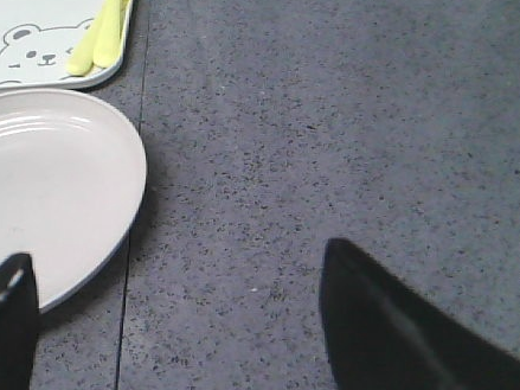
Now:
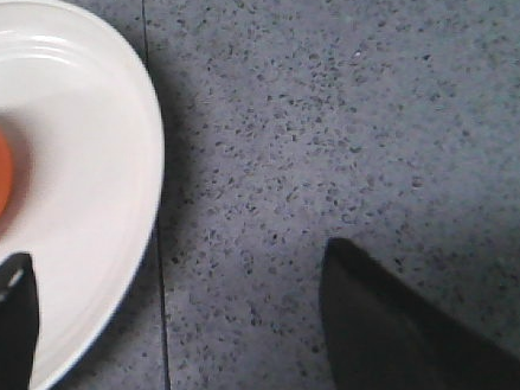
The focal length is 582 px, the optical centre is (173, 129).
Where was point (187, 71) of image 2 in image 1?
[165, 152]
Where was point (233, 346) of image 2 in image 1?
[169, 310]
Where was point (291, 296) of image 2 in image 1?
[211, 284]
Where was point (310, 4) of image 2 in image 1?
[249, 125]
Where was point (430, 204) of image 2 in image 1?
[304, 240]
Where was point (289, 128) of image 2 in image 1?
[225, 191]
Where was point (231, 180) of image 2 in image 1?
[183, 217]
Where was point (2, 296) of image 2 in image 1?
on the gripper
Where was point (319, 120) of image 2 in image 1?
[244, 189]
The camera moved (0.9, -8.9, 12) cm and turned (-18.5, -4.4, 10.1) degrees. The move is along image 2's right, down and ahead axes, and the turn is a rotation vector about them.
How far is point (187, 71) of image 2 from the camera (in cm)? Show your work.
In image 1: (165, 152)
Lens distortion: small
Without the rotation = (165, 152) rotated by (18.5, 4.4, -10.1) degrees = (198, -43)
Shift in y = -43 − 71 = -114 px
Pixels from centre = -43 − 129 = -172 px
Depth = (focal length × move down − pixels from centre × move ahead) / shift = (582 × (-8.9) − (-172) × 12) / (-114) = (-5179.8 − (-2064)) / (-114) = -3115.8 / (-114) = 27.3 cm
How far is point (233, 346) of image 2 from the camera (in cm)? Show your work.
In image 1: (169, 310)
Lens distortion: small
Without the rotation = (169, 310) rotated by (18.5, 4.4, -10.1) degrees = (227, 112)
Shift in y = 112 − 346 = -234 px
Pixels from centre = 112 − 129 = -17 px
Depth = (focal length × move down − pixels from centre × move ahead) / shift = (582 × (-8.9) − (-17) × 12) / (-234) = (-5179.8 − (-204)) / (-234) = -4975.8 / (-234) = 21.3 cm
